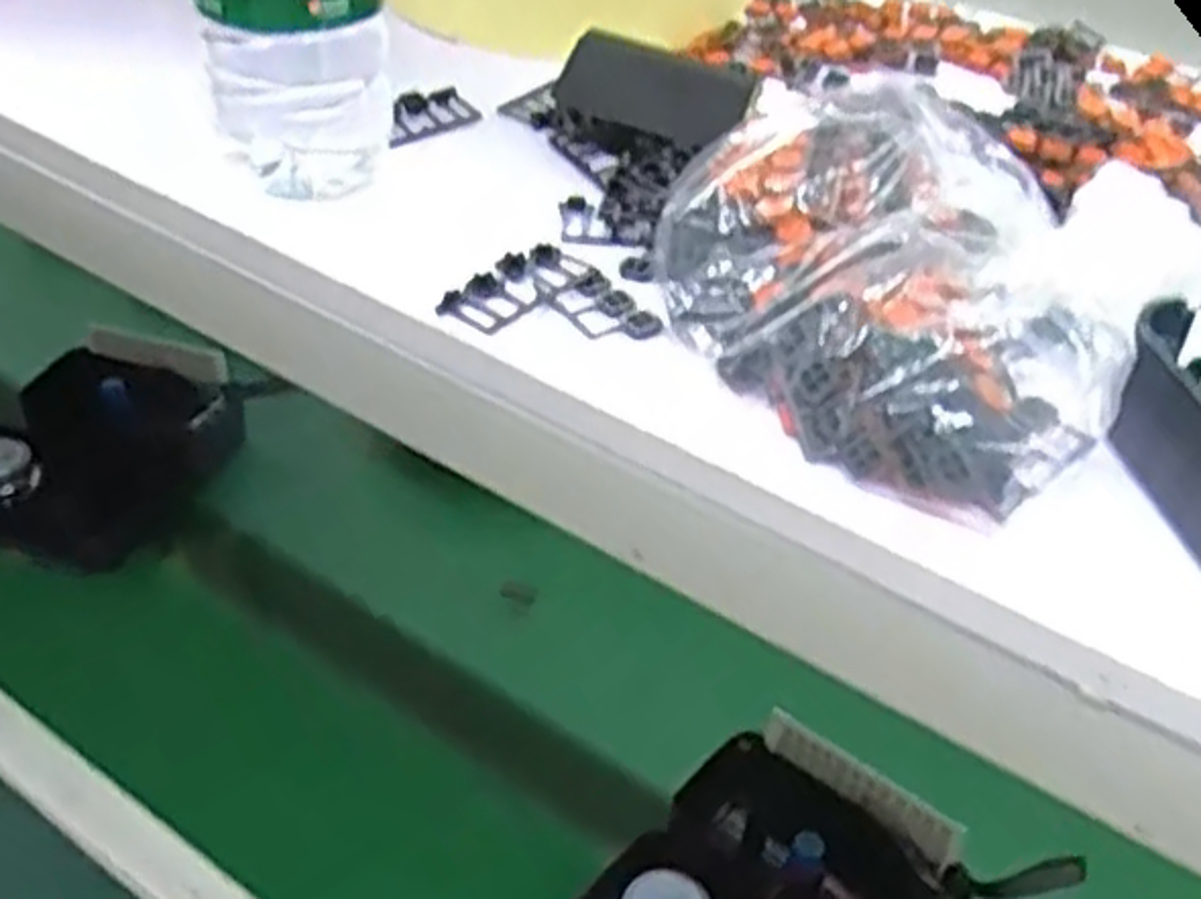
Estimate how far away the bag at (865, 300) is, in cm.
37.1
